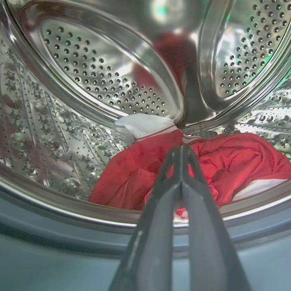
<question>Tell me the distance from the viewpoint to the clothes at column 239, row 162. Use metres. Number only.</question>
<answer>0.268</answer>
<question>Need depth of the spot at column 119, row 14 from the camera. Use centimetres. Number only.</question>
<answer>35.1</answer>
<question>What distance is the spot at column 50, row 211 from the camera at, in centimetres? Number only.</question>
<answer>17.8</answer>
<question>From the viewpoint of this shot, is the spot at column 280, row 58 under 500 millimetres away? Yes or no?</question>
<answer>yes</answer>
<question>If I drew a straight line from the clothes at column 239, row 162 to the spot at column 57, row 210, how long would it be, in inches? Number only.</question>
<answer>8.8</answer>
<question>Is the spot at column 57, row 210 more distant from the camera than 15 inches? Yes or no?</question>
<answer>no</answer>
